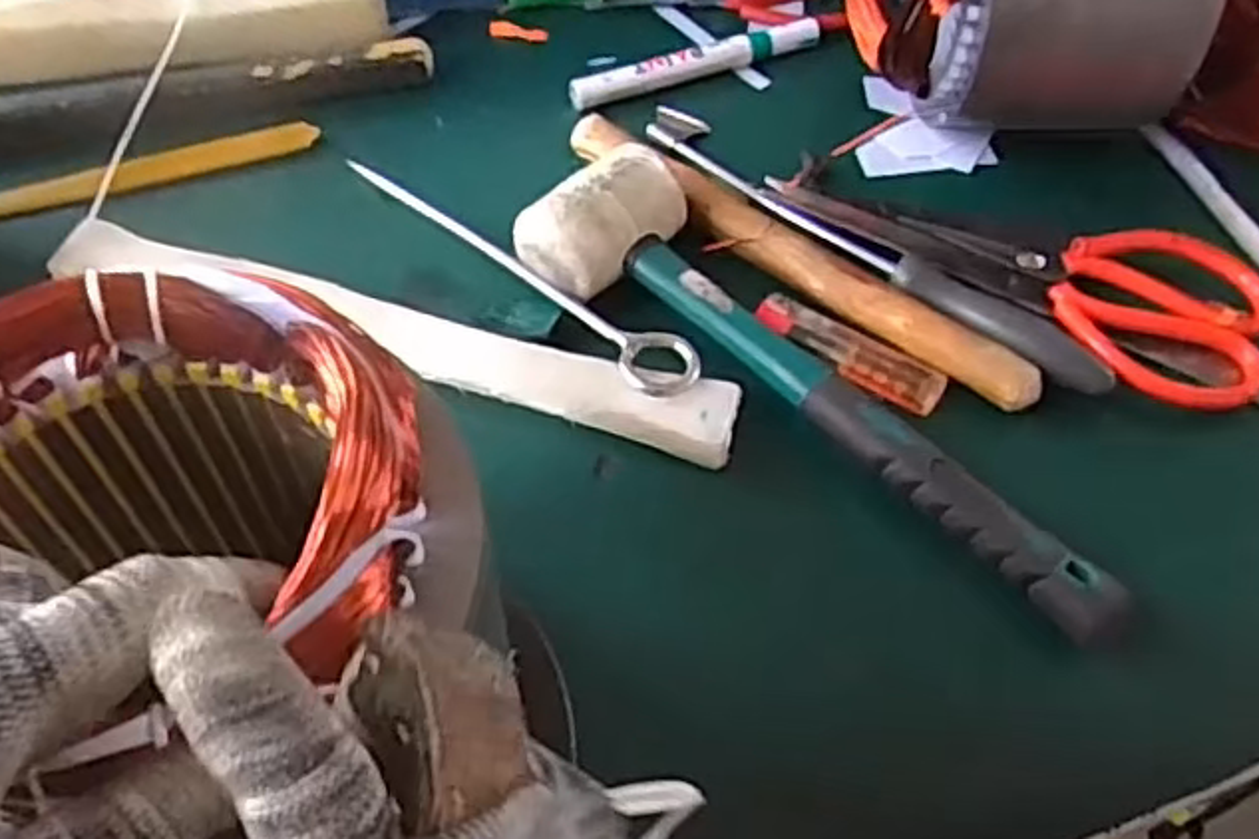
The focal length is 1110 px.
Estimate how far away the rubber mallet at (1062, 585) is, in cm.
45.0
